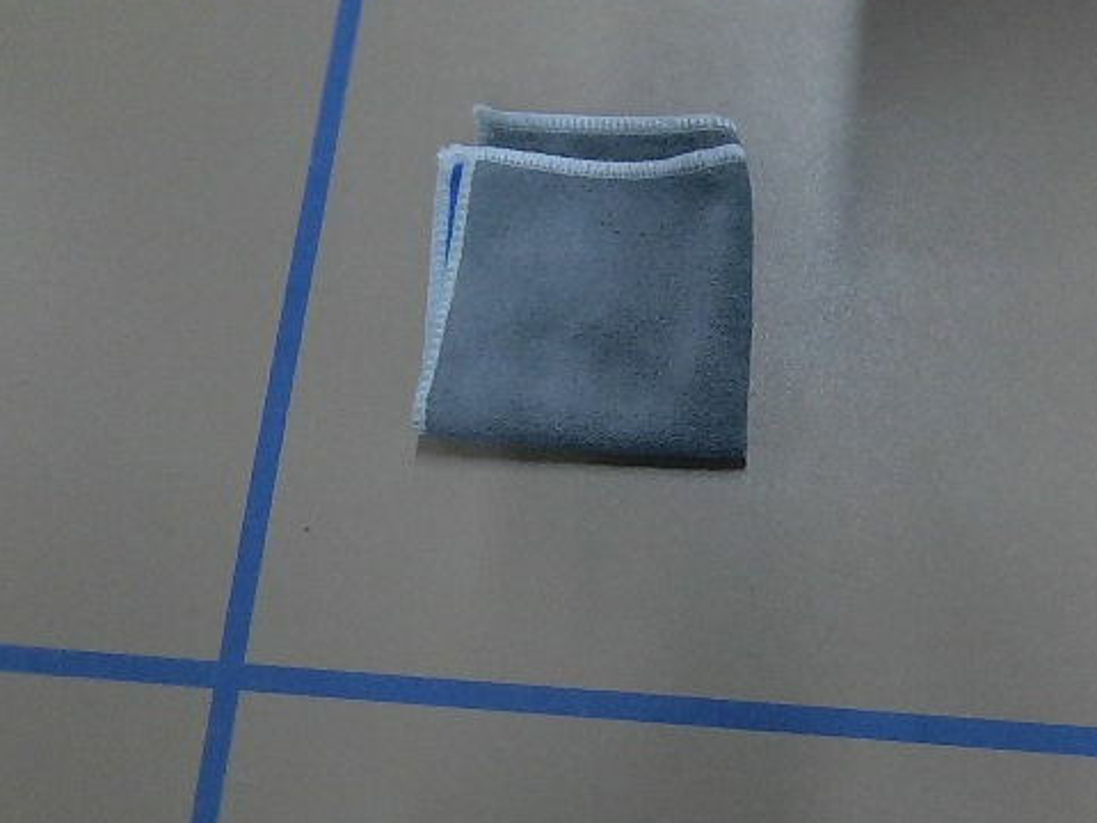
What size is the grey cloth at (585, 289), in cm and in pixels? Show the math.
Physical span ≈ 13.7 cm
Edge pixels: (578, 455), (594, 117)
Span in pixels = √((594 − 578)² + (455 − 117)²) = 338 px
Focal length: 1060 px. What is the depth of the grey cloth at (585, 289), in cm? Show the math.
Distance from the camera = focal length × physical span / span in pixels = 1060 × 13.7 / 338 = 43.0 cm
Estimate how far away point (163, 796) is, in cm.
38.3
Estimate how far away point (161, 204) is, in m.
0.43
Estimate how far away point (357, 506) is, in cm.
40.0
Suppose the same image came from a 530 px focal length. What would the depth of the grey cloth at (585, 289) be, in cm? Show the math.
Distance from the camera = focal length × physical span / span in pixels = 530 × 13.7 / 338 = 21.5 cm
